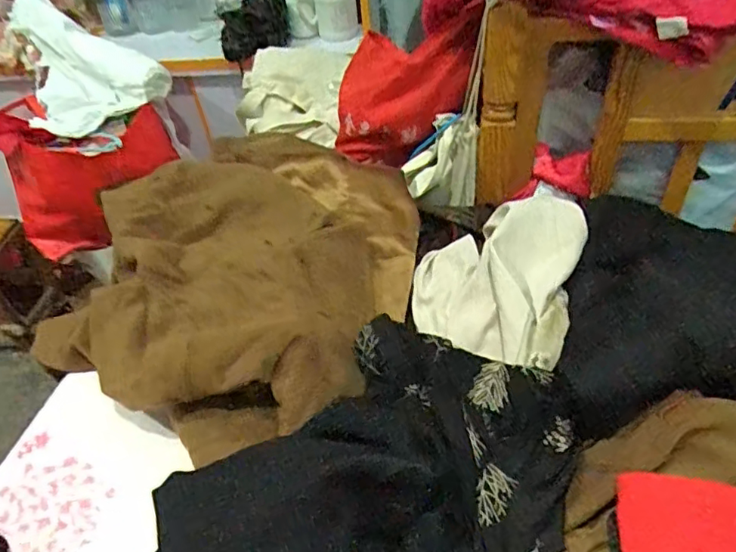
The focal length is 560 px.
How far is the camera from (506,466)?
0.501 m

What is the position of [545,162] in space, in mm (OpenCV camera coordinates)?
(229, -147, 727)

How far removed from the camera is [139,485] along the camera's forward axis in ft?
1.982

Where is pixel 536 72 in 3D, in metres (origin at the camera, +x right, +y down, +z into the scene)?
(0.193, -0.232, 0.642)

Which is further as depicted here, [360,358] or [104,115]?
[104,115]

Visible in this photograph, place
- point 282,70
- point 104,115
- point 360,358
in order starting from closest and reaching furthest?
point 360,358 < point 282,70 < point 104,115

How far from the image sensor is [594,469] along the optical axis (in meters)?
0.459

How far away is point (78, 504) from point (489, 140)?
0.628m

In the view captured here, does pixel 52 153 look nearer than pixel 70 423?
No

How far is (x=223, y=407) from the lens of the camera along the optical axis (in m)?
0.596

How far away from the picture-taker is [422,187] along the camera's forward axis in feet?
2.475

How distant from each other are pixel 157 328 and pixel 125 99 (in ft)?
2.441

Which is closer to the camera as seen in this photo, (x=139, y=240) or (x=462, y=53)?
(x=462, y=53)

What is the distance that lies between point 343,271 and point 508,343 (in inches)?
8.13

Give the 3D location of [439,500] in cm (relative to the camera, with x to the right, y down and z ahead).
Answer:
(6.2, 19.5, 48.8)

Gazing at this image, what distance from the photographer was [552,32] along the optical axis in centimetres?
59.7

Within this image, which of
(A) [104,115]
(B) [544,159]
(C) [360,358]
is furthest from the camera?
(A) [104,115]

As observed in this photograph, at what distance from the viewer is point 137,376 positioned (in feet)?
1.929

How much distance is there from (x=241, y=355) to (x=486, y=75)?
0.429m

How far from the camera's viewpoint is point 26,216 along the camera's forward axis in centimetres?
128.0

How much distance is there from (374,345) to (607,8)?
429mm

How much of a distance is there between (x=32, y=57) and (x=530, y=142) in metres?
1.064

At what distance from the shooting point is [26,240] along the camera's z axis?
52.44 inches
